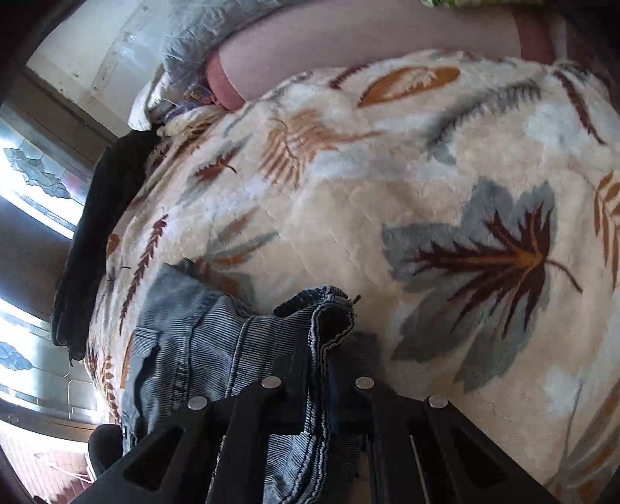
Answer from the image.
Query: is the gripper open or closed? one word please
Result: closed
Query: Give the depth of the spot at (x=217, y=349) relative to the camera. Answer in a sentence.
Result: Its depth is about 0.127 m.
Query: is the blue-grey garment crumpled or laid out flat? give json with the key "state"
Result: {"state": "crumpled"}
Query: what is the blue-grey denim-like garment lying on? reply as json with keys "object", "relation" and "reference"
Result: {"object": "blue-grey garment", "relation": "on", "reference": "leaf-print blanket"}
